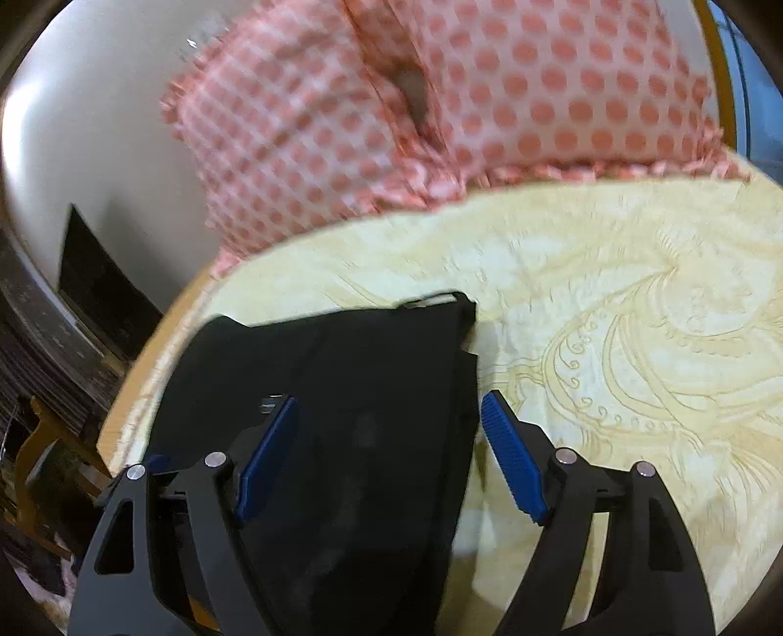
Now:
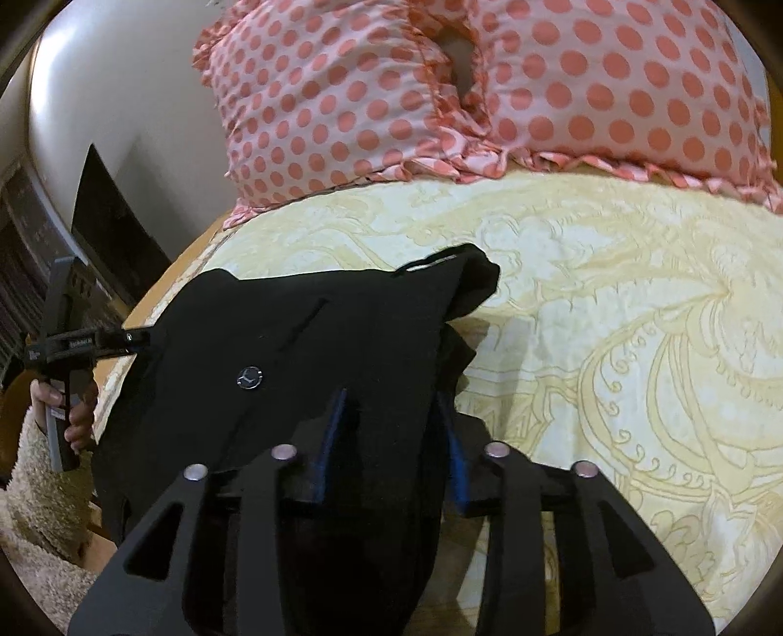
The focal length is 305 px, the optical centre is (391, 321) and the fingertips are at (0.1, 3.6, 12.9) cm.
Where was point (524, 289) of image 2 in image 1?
[491, 300]
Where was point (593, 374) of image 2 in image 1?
[553, 358]
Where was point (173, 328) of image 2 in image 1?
[187, 378]
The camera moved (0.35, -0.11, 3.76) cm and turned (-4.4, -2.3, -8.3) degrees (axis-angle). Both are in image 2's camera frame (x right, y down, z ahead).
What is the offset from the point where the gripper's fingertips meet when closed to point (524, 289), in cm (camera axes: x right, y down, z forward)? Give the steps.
In image 1: (491, 300)
Lens distortion: too large to triangulate
Depth by eye ≈ 16.8 cm
Right of the camera ≈ 7.9 cm
Down from the camera ≈ -1.9 cm
From the fingertips = (right, down, depth) - fingertips = (7.9, -1.9, 16.8) - (0.1, 3.6, 12.9) = (7.8, -5.5, 3.9) cm
Between the fingers? no
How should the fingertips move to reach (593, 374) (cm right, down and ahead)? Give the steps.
In image 1: (553, 358)
Lens distortion: too large to triangulate
Depth by eye ≈ 11.6 cm
Right of the camera ≈ 9.3 cm
Down from the camera ≈ 2.4 cm
From the fingertips = (right, down, depth) - fingertips = (9.3, 2.4, 11.6) - (0.1, 3.6, 12.9) = (9.2, -1.2, -1.3) cm
Between the fingers? no
